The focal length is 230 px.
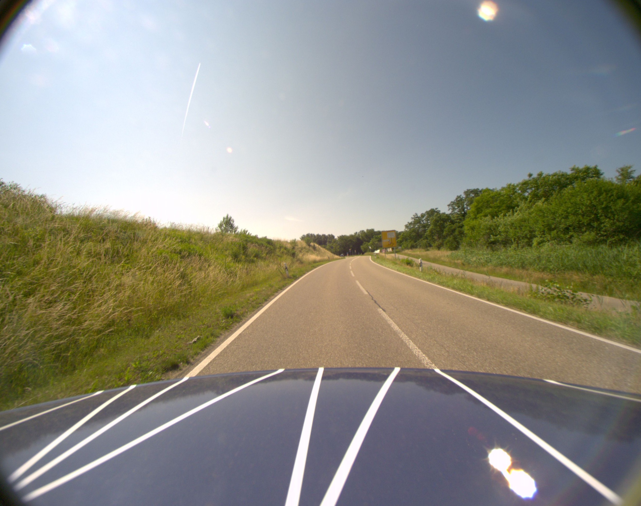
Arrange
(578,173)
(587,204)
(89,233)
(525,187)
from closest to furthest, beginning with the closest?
1. (89,233)
2. (587,204)
3. (578,173)
4. (525,187)

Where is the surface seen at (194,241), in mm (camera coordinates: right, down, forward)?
(-8763, -958, 15433)

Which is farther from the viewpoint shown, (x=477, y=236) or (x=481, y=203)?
(x=481, y=203)

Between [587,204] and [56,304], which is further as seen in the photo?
[587,204]

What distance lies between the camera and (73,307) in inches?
196

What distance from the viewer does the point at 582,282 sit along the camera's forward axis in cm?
1280

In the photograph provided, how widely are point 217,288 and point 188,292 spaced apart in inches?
38.6

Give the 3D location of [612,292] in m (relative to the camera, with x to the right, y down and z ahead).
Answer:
(14.50, 1.86, 11.22)

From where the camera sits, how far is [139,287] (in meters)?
6.48

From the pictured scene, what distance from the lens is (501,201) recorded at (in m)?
42.1

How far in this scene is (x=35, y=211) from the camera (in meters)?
8.08

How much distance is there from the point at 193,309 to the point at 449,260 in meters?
31.8

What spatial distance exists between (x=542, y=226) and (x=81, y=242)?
2923 centimetres

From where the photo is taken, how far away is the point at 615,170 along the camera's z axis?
95.6ft

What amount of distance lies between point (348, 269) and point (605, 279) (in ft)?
46.8

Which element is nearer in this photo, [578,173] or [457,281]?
[457,281]

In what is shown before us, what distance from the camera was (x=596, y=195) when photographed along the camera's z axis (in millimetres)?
16712

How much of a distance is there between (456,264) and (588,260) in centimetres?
1496

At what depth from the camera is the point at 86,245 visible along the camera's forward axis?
8.63 m

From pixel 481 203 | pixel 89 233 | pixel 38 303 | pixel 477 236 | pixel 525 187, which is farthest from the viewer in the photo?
pixel 481 203

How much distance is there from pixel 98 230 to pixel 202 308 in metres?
5.37

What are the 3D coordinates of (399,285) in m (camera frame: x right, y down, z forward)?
(3.36, 1.30, 9.78)

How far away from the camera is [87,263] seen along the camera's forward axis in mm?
6740
